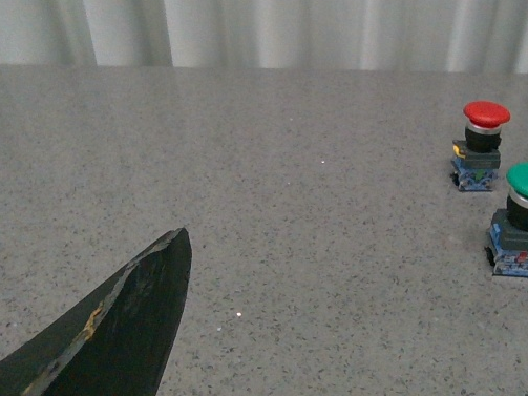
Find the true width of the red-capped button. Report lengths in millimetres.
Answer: 36
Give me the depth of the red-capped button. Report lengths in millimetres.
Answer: 346
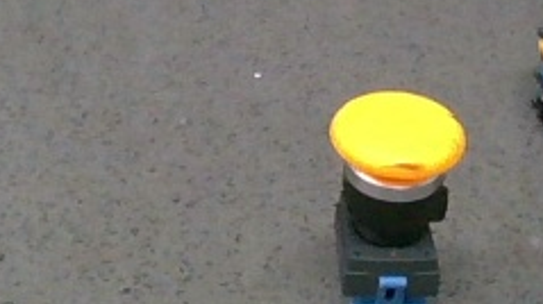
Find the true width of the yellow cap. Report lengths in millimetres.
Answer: 37
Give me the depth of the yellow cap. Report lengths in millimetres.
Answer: 254
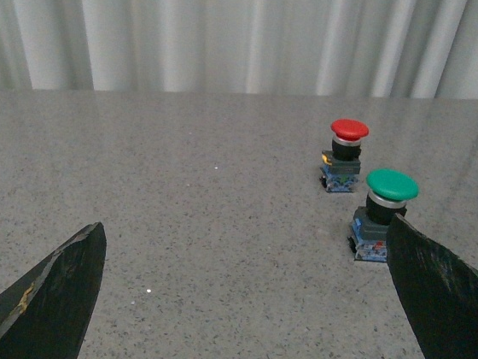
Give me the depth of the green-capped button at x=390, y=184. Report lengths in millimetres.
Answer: 265
